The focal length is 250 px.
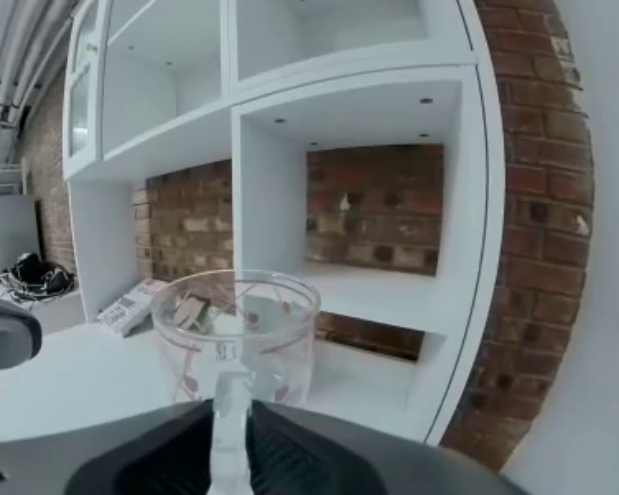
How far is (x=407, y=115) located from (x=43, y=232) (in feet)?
10.241

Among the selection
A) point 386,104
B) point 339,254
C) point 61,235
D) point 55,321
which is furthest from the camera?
point 61,235

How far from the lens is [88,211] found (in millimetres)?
628

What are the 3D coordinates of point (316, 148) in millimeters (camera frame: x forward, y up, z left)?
(496, 195, -20)

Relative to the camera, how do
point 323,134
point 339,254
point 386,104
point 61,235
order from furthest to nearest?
point 61,235
point 339,254
point 323,134
point 386,104

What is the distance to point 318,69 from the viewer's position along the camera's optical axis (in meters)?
0.266

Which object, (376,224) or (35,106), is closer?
(376,224)

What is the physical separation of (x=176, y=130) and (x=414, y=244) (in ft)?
1.681

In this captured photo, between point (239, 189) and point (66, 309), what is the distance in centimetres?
136.7

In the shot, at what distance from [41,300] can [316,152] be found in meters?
1.441

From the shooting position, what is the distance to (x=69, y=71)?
494 mm

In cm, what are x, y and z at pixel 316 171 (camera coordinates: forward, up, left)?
(60.2, 18.0, -2.2)

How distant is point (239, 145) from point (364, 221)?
1.137ft

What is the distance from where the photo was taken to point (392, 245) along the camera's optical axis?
56.1 cm

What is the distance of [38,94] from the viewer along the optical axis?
148.9 centimetres

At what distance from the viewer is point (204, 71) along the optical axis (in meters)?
0.603

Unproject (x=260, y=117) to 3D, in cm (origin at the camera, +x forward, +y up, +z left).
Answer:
(32.5, 18.0, 5.8)

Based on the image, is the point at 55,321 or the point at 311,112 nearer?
the point at 311,112

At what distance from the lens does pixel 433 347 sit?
32.7 cm

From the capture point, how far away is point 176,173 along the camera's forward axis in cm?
77.8

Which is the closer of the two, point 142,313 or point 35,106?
point 142,313

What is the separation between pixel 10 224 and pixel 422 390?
332.0 centimetres

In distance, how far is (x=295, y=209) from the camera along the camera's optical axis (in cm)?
48.0
